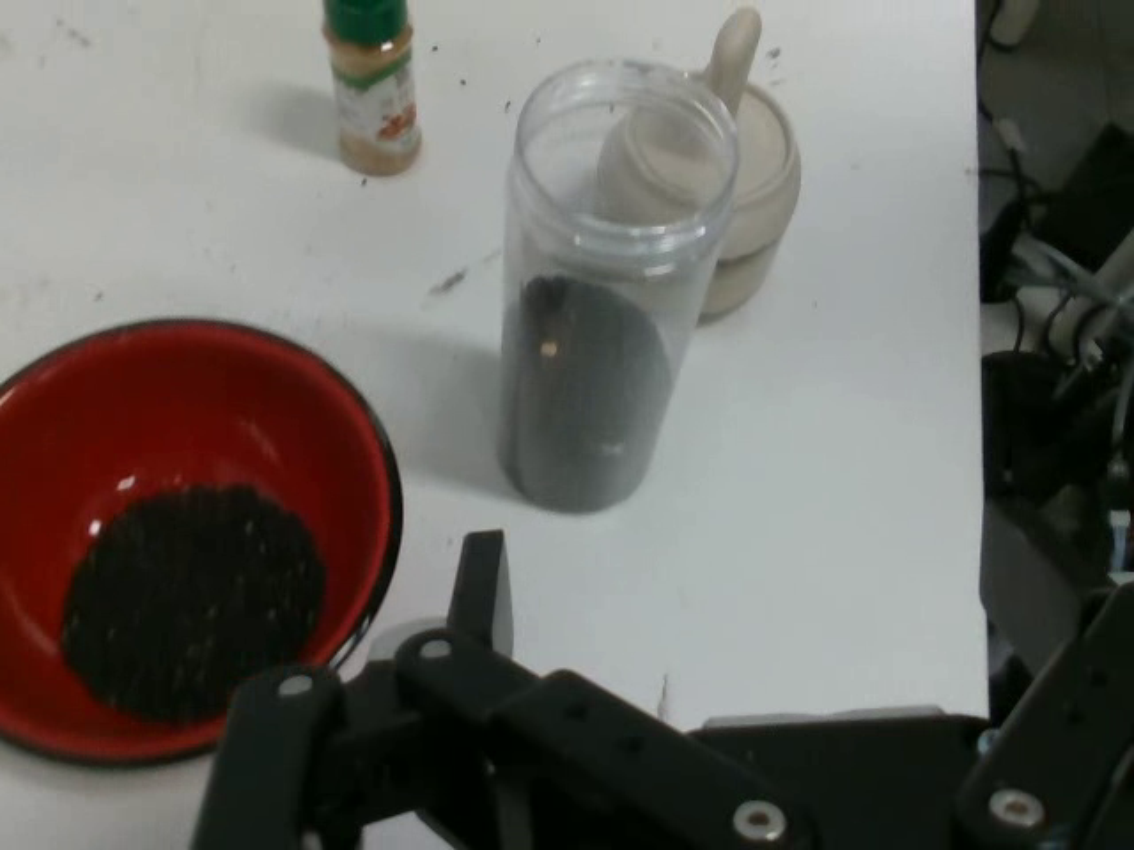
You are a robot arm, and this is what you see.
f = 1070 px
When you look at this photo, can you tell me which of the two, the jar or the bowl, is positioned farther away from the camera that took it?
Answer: The bowl
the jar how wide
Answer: 2.4 in
